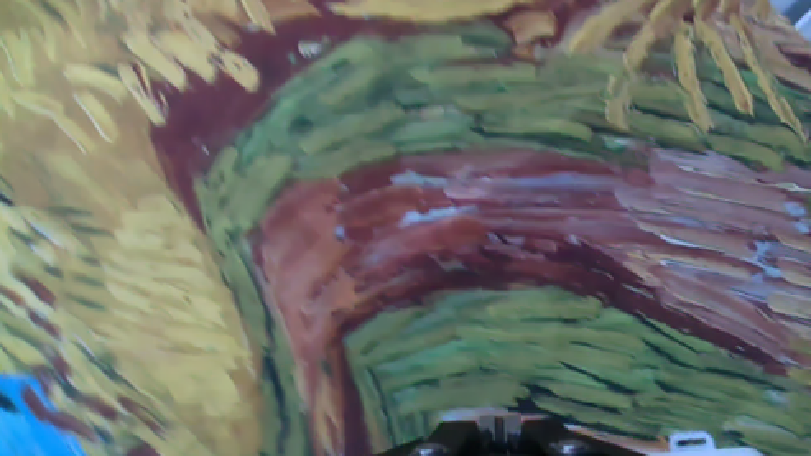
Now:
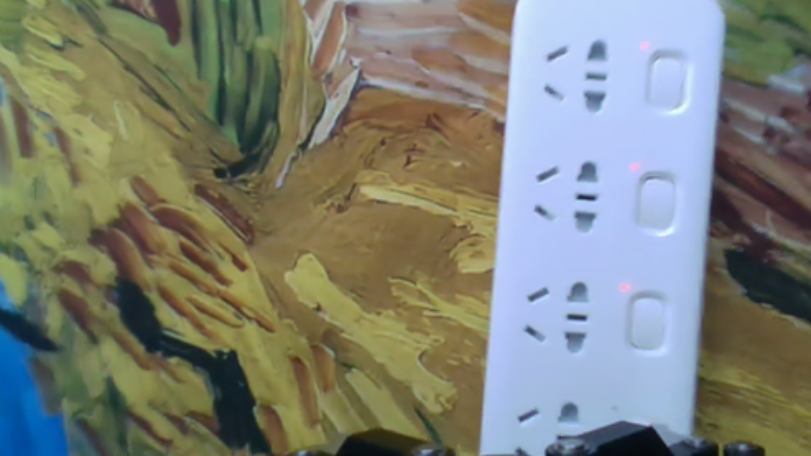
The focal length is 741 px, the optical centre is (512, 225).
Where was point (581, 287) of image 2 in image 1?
out of view
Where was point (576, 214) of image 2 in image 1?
out of view
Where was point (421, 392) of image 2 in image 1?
out of view
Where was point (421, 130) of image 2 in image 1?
out of view
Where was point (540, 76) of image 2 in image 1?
out of view
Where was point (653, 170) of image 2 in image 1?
out of view
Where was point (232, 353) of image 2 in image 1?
out of view
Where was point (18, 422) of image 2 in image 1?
out of view
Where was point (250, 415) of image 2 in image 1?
out of view
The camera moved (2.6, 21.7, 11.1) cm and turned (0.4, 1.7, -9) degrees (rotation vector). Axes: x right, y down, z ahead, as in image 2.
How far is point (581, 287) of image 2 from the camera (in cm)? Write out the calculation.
In image 1: out of view, so can't triangulate
Depth by eye ≈ 26.3 cm
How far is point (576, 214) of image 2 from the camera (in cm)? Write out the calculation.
In image 1: out of view, so can't triangulate
Depth by eye ≈ 26.0 cm
